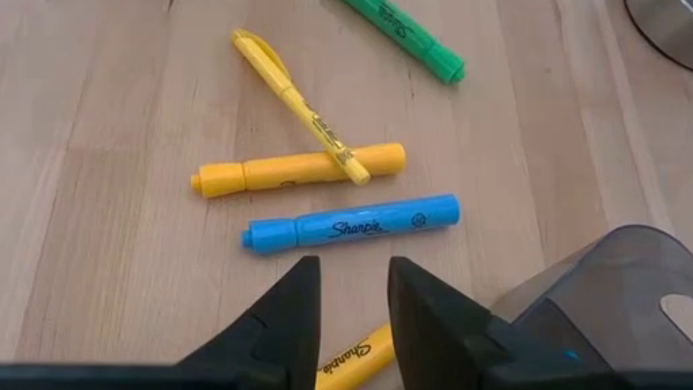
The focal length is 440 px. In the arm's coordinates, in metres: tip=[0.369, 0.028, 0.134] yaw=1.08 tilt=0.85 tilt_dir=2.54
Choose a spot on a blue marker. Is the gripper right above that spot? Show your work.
Blue marker: pixel (408, 215)
Where the gripper would land: (297, 370)
Offset right in the image: about 0.056 m
Offset up in the image: about 0.076 m
Image right, in the arm's axes = (cos(yaw), sin(yaw)) = (cos(1.08), sin(1.08)) = (0.471, 0.882)
Image up, in the arm's axes = (-sin(yaw), cos(yaw)) = (-0.882, 0.471)
Move = offset right * image right + offset up * image up = 0.056 * (0.471, 0.882) + 0.076 * (-0.882, 0.471) = (-0.041, 0.085) m
Target = tip + move = (0.369, 0.028) + (-0.041, 0.085) = (0.328, 0.113) m
Length of the move = sqrt((-0.041)^2 + 0.085^2) = 0.094 m
Lined up (within 0.02 m)? 0.094 >= 0.02, so no
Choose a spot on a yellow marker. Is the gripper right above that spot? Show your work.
Yellow marker: pixel (263, 57)
Where the gripper would land: (297, 370)
Offset right in the image: about -0.027 m
Offset up in the image: about 0.170 m
Image right, in the arm's axes = (cos(yaw), sin(yaw)) = (cos(1.08), sin(1.08)) = (0.471, 0.882)
Image up, in the arm's axes = (-sin(yaw), cos(yaw)) = (-0.882, 0.471)
Move = offset right * image right + offset up * image up = -0.027 * (0.471, 0.882) + 0.170 * (-0.882, 0.471) = (-0.163, 0.056) m
Target = tip + move = (0.369, 0.028) + (-0.163, 0.056) = (0.206, 0.084) m
Length of the move = sqrt((-0.163)^2 + 0.056^2) = 0.172 m
Lined up (within 0.02 m)? 0.172 >= 0.02, so no
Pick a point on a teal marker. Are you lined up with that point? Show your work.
Teal marker: pixel (389, 12)
Where the gripper would land: (297, 370)
Offset right in the image: about 0.053 m
Offset up in the image: about 0.222 m
Image right, in the arm's axes = (cos(yaw), sin(yaw)) = (cos(1.08), sin(1.08)) = (0.471, 0.882)
Image up, in the arm's axes = (-sin(yaw), cos(yaw)) = (-0.882, 0.471)
Move = offset right * image right + offset up * image up = 0.053 * (0.471, 0.882) + 0.222 * (-0.882, 0.471) = (-0.171, 0.151) m
Target = tip + move = (0.369, 0.028) + (-0.171, 0.151) = (0.198, 0.179) m
Length of the move = sqrt((-0.171)^2 + 0.151^2) = 0.228 m
Lined up (within 0.02 m)? 0.228 >= 0.02, so no
